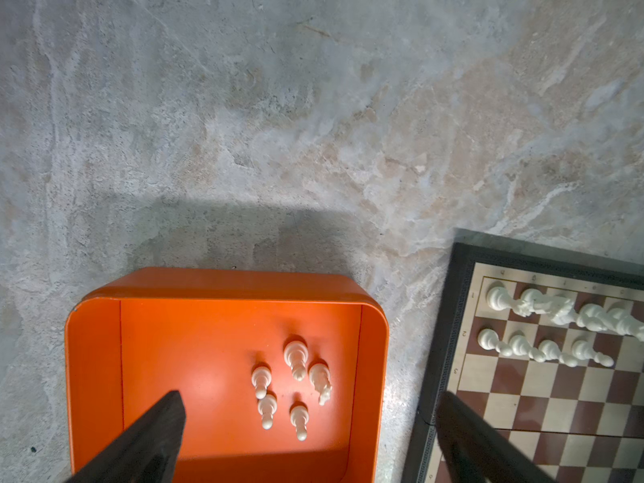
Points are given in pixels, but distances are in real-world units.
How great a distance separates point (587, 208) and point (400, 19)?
0.224 m

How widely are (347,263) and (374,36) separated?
159mm

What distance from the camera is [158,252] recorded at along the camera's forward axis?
195 mm

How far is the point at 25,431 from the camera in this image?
0.191 metres

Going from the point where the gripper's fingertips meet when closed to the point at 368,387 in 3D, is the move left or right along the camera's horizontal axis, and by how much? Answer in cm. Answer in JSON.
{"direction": "right", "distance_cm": 3.9}

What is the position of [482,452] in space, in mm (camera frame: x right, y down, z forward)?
(41, 50, 70)

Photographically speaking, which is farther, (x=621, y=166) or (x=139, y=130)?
(x=621, y=166)

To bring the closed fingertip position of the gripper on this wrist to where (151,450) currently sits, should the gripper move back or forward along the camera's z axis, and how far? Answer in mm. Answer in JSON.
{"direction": "back", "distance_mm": 22}

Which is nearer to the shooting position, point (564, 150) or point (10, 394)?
point (10, 394)

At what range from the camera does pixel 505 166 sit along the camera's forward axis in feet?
0.775

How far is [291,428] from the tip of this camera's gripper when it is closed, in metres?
0.164

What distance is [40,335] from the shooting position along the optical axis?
0.611ft

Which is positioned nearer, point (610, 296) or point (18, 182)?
point (18, 182)

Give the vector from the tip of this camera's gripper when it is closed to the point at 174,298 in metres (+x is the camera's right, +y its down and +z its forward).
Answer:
(-0.076, -0.024, 0.051)

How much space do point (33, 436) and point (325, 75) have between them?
0.336 meters

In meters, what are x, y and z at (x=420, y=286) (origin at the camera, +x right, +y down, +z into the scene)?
(0.083, 0.036, 0.235)

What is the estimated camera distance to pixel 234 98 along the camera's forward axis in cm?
19.3

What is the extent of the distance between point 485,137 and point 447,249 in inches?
3.54

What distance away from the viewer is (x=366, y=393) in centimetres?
20.2

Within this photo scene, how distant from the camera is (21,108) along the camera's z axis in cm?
17.0

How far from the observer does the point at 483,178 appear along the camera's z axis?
0.769ft

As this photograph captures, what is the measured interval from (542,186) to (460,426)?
24.1 centimetres

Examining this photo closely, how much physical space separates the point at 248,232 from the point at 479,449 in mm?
175

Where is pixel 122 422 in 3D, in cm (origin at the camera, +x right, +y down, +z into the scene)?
(-15.3, 13.0, 19.9)

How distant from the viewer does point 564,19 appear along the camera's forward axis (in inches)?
9.07
